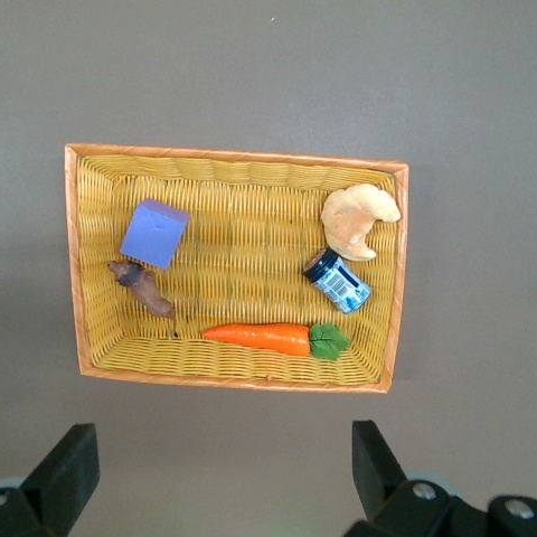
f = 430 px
### From the wrist camera's point of view, how high or low is the yellow basket at pixel [75, 257] relative to the gripper's aim?
[a] 34mm down [b] 34mm up
[b] 34mm up

### hmm, the yellow basket at pixel [75, 257]... left of my hand or right?
[a] right [b] left
[b] left

### how far in front of the tool tip is the yellow basket at pixel [75, 257], along the approach
[a] 88mm [b] 351mm [c] 176mm [d] 44mm
[b] 351mm

